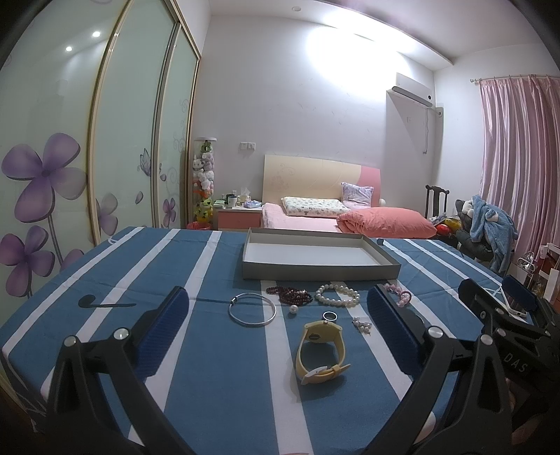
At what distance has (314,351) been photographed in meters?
0.23

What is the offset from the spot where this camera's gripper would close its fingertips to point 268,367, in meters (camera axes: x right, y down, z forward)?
(-0.012, 0.118, 0.071)

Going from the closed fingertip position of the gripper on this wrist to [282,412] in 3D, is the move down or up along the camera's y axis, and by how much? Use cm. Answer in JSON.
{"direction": "down", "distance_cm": 13.7}

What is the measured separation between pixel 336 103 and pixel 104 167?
8.146 feet

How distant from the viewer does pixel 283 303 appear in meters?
0.32

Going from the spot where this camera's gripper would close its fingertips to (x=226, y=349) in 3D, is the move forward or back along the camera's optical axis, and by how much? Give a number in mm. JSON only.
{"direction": "forward", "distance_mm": 88}

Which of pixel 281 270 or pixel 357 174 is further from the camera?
pixel 357 174

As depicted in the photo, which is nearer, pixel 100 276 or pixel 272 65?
pixel 100 276

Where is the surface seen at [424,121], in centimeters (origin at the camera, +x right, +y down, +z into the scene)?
(221.4, -162.7, 243.7)

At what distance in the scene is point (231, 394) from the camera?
0.527ft

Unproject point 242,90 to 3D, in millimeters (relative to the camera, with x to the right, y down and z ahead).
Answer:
(-429, -1591, 2089)

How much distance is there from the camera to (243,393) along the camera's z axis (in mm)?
163

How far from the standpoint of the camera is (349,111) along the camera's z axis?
2.30m

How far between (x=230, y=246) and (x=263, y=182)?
6.502ft

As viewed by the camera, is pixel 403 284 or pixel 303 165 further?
pixel 303 165

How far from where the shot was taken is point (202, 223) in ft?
7.21

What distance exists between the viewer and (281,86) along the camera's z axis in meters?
2.13

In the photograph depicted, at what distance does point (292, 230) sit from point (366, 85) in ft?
8.99

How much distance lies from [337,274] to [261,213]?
1831 mm

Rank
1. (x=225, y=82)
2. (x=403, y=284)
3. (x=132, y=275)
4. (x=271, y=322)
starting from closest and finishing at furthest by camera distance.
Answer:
(x=271, y=322) < (x=132, y=275) < (x=403, y=284) < (x=225, y=82)

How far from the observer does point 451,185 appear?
7.485 feet

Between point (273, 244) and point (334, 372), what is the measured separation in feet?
1.30

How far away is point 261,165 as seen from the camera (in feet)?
7.77

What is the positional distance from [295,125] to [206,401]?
2.55 metres

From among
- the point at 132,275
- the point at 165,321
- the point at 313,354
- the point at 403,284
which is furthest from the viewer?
the point at 403,284

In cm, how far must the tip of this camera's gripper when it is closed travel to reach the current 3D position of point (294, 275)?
26.0

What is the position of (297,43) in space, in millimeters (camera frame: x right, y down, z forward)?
(224, -2328, 1963)
